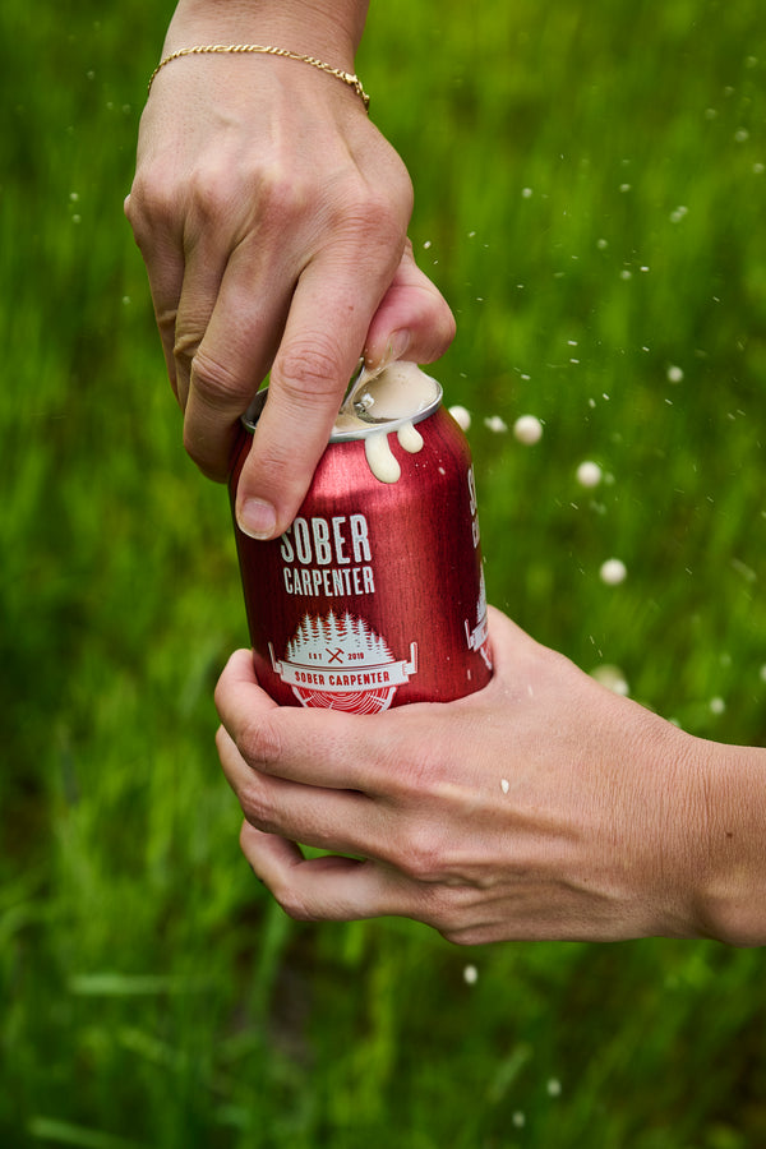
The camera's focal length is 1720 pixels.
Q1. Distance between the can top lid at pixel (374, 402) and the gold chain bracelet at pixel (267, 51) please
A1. ~99 mm

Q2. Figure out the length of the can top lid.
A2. ~54 mm

